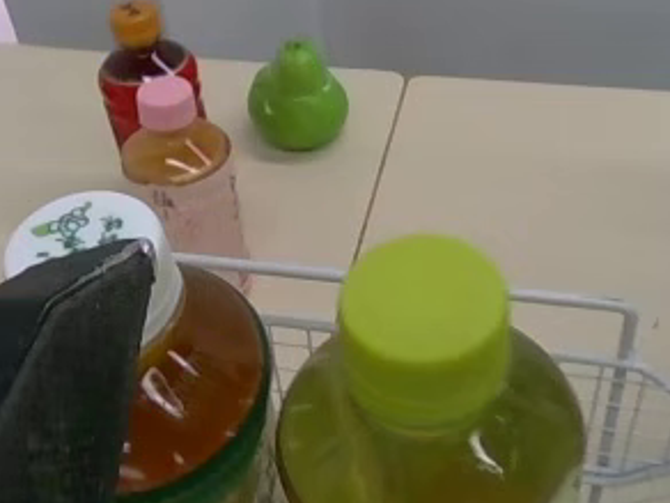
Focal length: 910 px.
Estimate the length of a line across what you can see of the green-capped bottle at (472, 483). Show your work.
Actual span ≈ 5.5 cm
Endpoints: (285, 483), (577, 483)
Span in the image = 577 - 285 = 292 px
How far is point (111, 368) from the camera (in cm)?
8.6
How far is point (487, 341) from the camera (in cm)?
14.5
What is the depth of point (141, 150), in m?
0.482
